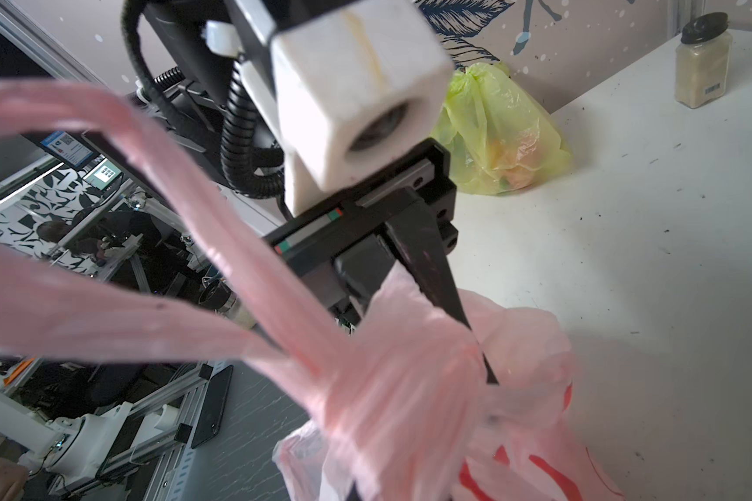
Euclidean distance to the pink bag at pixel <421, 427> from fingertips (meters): 0.028
